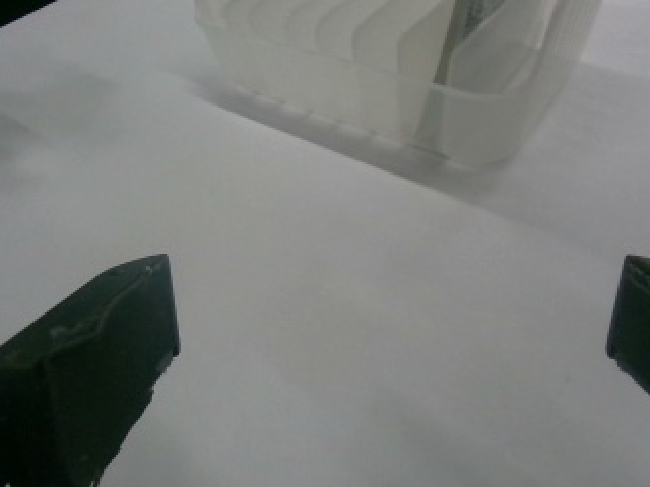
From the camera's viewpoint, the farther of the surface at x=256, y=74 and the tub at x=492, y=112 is the surface at x=256, y=74.
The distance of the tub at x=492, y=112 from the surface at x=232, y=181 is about 150 millimetres.
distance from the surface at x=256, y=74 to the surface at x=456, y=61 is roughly 144 millimetres
